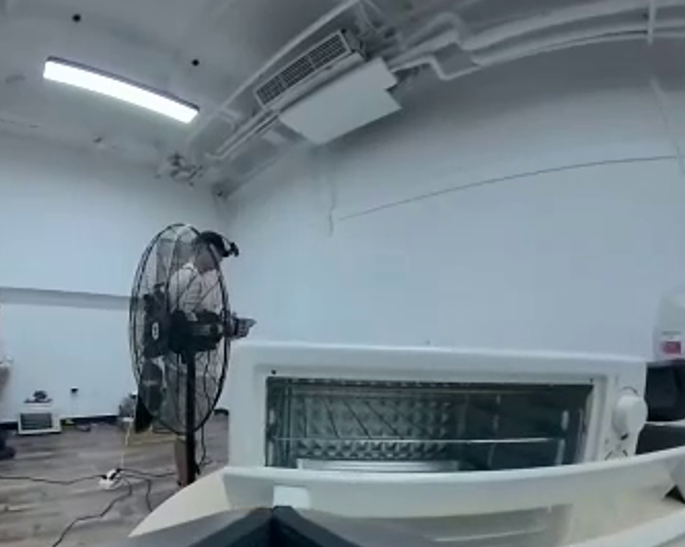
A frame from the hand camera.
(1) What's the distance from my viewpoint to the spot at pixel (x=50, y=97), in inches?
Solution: 81.6
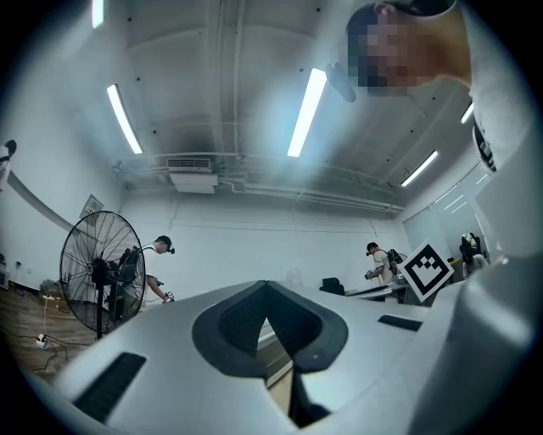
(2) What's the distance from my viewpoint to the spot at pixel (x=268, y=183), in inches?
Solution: 111.6
